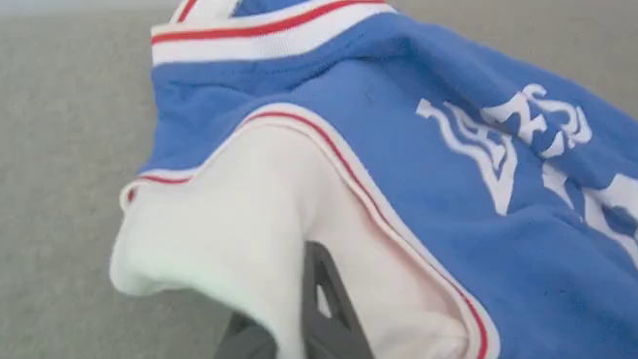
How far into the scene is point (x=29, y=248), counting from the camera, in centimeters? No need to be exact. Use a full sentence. Point (x=29, y=248) lies at roughly 17 cm from the camera.
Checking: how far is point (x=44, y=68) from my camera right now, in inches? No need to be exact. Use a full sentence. From where the picture was taken, point (x=44, y=68) is about 9 in away.
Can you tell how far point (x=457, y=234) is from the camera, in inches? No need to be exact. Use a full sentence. Seen from the camera, point (x=457, y=234) lies at a depth of 7 in.
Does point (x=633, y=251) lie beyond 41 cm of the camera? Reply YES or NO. NO
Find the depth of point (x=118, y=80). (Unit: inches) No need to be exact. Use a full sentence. The camera sees point (x=118, y=80) at a depth of 10 in.
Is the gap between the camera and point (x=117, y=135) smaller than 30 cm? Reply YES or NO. YES
